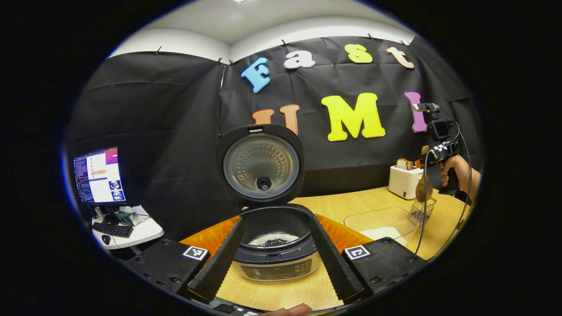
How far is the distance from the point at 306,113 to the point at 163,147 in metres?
0.876

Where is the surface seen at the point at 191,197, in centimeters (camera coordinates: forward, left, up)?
(72.7, 56.1, -27.7)

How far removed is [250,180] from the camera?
357 millimetres

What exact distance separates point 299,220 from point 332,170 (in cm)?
48.6

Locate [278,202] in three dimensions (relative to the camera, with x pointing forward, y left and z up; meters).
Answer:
(0.366, 0.004, -0.136)

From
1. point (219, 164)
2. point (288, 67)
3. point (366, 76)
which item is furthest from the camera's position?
point (288, 67)

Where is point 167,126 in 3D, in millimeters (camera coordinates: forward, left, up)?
(623, 691, 227)

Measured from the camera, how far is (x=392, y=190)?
1.745 ft

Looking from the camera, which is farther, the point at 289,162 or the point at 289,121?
the point at 289,121

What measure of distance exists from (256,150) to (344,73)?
76.3 cm

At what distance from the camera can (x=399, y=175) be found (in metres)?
0.470

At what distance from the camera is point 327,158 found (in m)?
0.734

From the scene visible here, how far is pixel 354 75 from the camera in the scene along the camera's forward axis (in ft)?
1.959

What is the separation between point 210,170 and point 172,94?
66.3 centimetres

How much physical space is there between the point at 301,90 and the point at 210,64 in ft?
2.801

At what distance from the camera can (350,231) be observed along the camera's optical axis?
9.0 centimetres

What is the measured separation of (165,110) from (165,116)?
0.144 feet

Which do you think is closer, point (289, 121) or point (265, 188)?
point (265, 188)

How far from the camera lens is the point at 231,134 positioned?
0.967ft

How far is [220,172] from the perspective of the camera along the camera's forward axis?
32.6 cm

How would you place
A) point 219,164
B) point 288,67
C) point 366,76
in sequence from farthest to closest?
point 288,67 > point 366,76 > point 219,164

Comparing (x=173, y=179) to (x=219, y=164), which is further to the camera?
(x=173, y=179)

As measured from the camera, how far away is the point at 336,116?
687 mm
